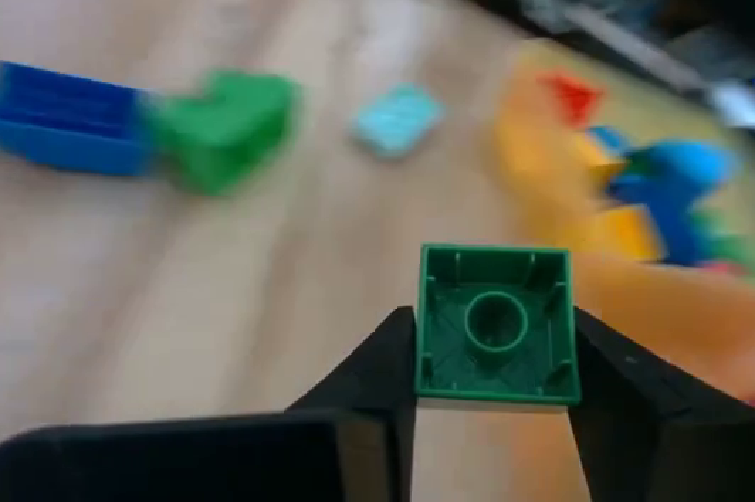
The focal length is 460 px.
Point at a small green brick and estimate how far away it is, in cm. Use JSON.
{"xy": [223, 128], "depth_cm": 18.9}
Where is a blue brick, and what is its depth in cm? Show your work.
Pixel: (396, 119)
Opposite edges: (376, 100), (419, 140)
Size in pixels = sqrt((419 - 376)^2 + (140 - 100)^2) = 59 px
Physical size: about 3.6 cm
Depth = focal length * physical size / size in pixels = 460 * 3.6 / 59 = 28.1 cm
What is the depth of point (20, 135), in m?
0.16
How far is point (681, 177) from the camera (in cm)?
36.2
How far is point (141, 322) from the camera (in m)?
0.16
